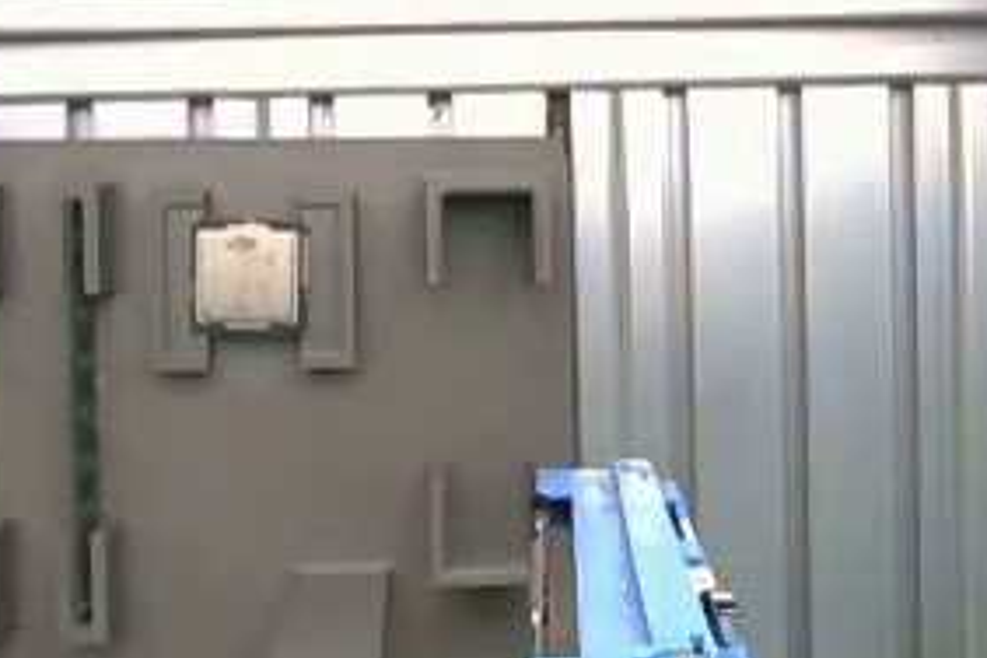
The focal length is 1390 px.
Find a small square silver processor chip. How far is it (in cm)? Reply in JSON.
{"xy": [250, 264], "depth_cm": 44.4}
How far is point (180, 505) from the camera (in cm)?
45.5
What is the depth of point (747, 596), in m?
0.484
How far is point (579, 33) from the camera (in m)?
0.473
